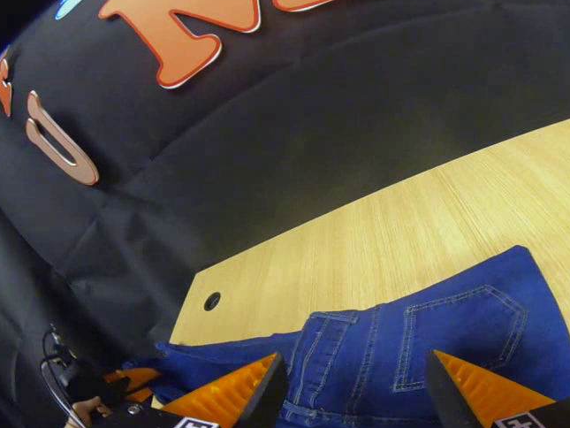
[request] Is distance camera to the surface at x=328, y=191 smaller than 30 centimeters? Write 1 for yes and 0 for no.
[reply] 0
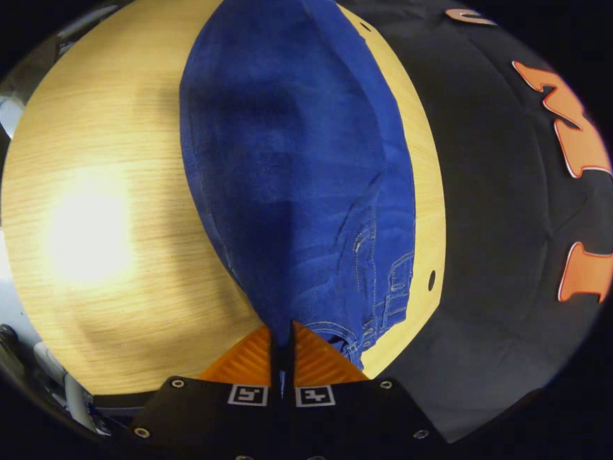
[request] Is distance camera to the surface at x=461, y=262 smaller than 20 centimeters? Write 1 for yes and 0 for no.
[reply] 0
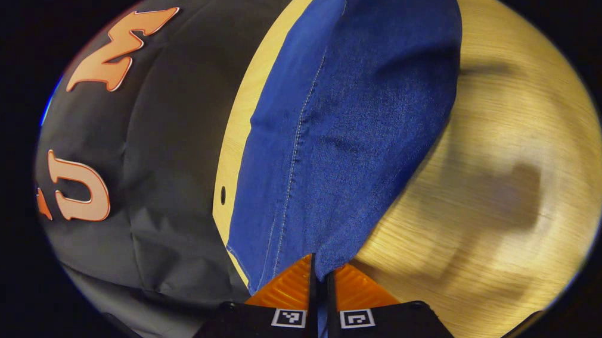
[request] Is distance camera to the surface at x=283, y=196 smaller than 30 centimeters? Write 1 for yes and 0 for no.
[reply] 1
